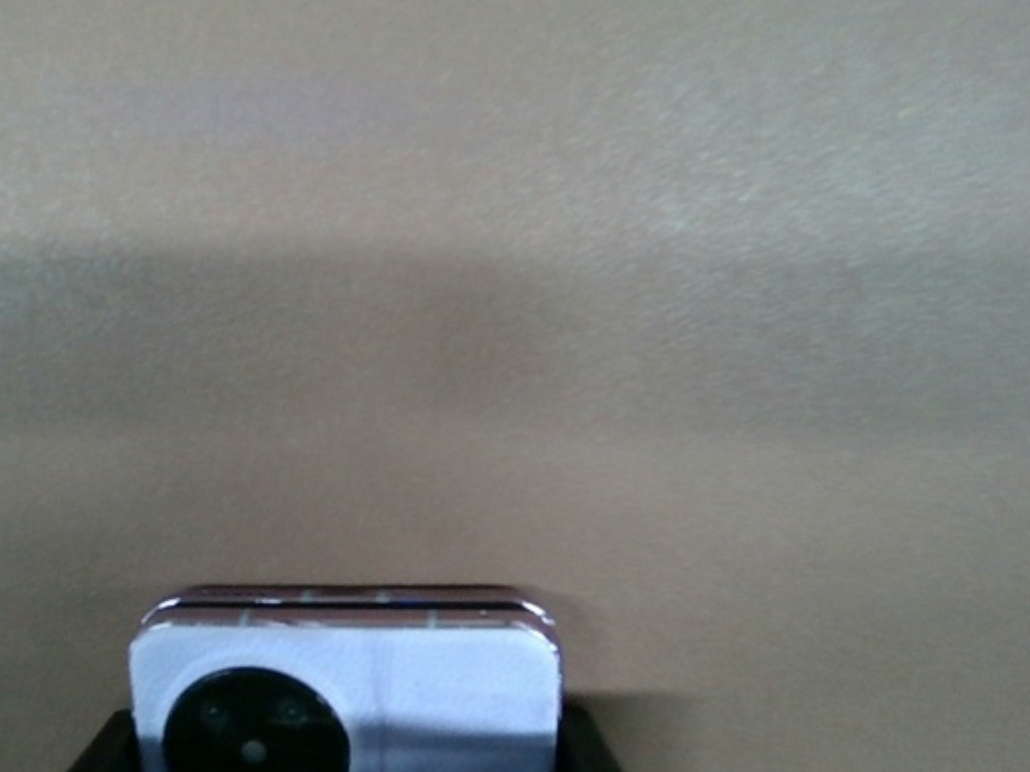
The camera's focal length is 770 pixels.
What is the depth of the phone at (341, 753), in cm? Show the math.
Real span ≈ 7.2 cm
Endpoints: (141, 753), (554, 753)
Apparent span = 554 − 141 = 413 px
Depth = focal length × real span ÷ apparent span = 770 × 7.2 ÷ 413 = 13.4 cm
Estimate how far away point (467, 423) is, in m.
0.14
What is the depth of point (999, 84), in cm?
11.9
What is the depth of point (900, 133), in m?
0.12
